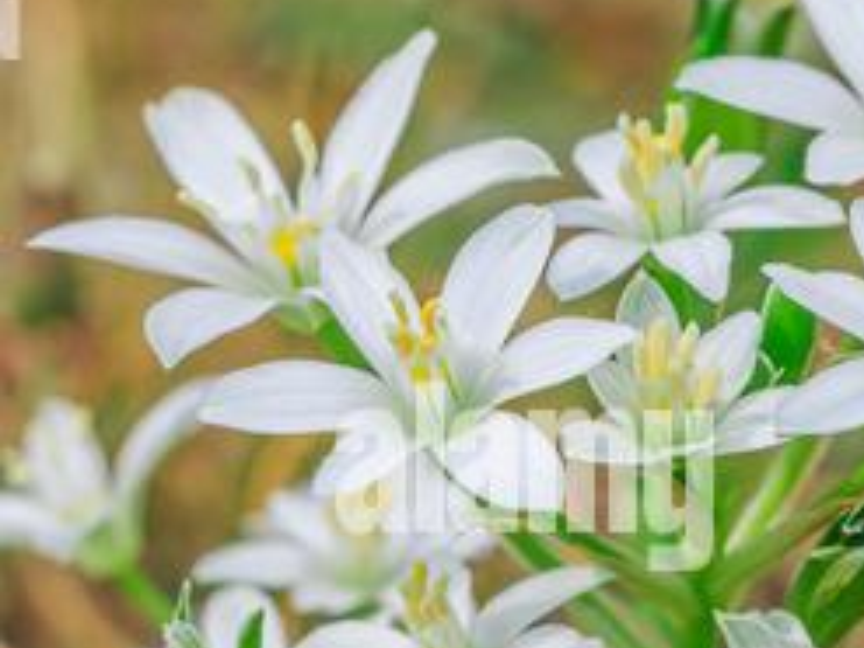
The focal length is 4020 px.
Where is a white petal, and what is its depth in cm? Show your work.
Location: (152, 250)
Edge pixels: (36, 236), (253, 278)
Apparent span = √((253 − 36)² + (278 − 236)²) = 221 px
True span ≈ 1.7 cm
Distance from the camera = focal length × true span / apparent span = 4020 × 1.7 / 221 = 30.9 cm
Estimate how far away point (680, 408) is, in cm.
28.9
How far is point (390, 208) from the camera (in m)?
0.309
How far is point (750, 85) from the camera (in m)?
0.305
